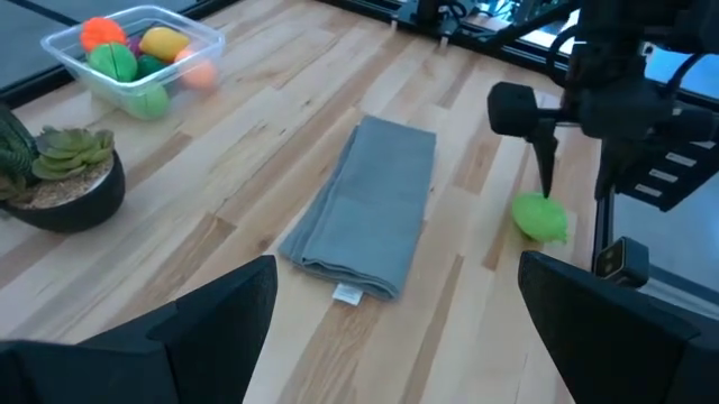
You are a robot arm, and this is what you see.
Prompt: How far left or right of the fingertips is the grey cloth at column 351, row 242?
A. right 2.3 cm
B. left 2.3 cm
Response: B. left 2.3 cm

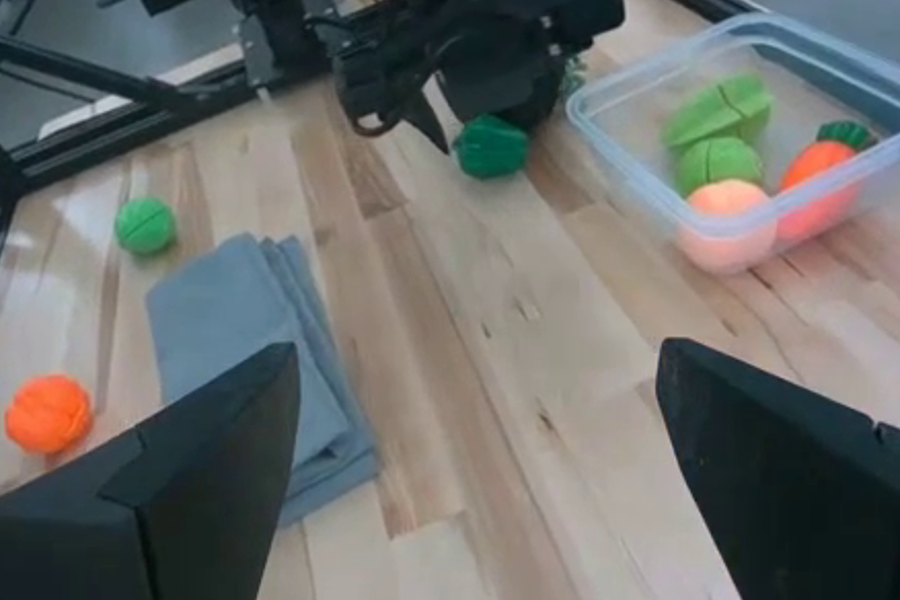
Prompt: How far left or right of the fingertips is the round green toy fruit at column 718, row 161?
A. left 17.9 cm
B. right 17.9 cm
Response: B. right 17.9 cm

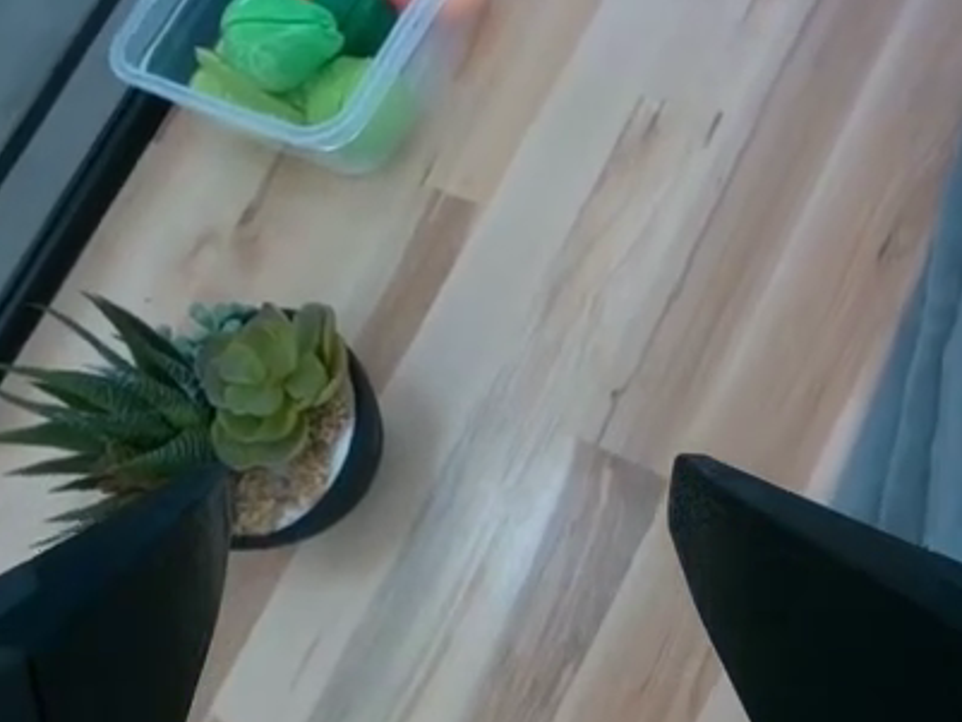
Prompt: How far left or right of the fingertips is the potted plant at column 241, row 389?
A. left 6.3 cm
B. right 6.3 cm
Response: A. left 6.3 cm

